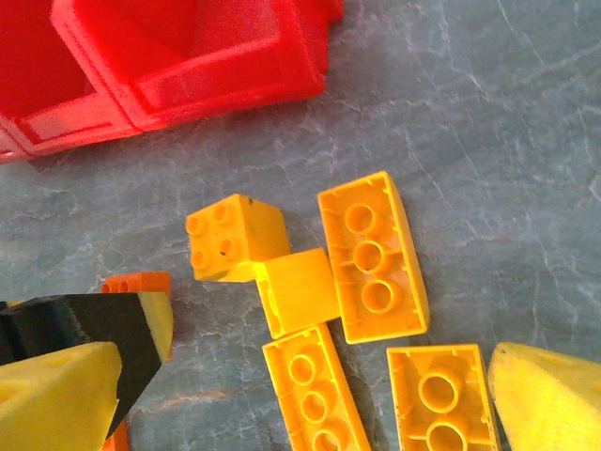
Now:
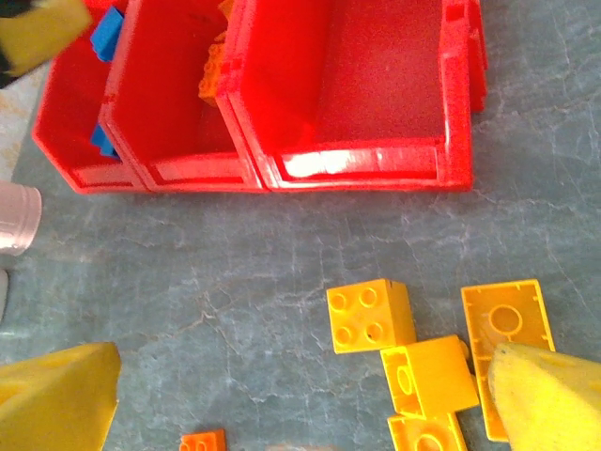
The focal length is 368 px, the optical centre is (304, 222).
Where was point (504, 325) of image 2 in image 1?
[359, 225]
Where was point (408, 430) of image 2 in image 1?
[282, 354]
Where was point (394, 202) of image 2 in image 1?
[268, 128]
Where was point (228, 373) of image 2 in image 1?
hidden
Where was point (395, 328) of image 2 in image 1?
[251, 243]
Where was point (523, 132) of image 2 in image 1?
[382, 35]
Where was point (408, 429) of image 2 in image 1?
[282, 353]
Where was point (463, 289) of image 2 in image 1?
[319, 195]
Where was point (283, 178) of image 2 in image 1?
[146, 112]
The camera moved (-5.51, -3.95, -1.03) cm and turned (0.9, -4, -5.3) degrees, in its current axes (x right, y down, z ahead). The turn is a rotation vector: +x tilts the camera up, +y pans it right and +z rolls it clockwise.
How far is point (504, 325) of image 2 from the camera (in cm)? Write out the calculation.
Same point in image 1: (359, 225)
Lens distortion: small
With the camera's turn undone = (359, 225) rotated by (-0.9, 4, 5.3) degrees = (385, 237)
Disparity in x = 385 - 504 = -119 px
Pixels from centre = 385 - 304 = 81 px
Depth = (focal length * move right - pixels from centre * move ahead) / disparity = (368 * (-5.51) - 81 * (-1.03)) / (-119) = (-2027.68 - (-83.43)) / (-119) = -1944.25 / (-119) = 16.3 cm
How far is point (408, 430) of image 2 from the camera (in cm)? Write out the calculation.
Same point in image 1: (282, 354)
Lens distortion: small
With the camera's turn undone = (282, 354) rotated by (-0.9, 4, 5.3) degrees = (295, 359)
Disparity in x = 295 - 408 = -113 px
Pixels from centre = 295 - 304 = -9 px
Depth = (focal length * move right - pixels from centre * move ahead) / disparity = (368 * (-5.51) - (-9) * (-1.03)) / (-113) = (-2027.68 - 9.27) / (-113) = -2036.95 / (-113) = 18.0 cm
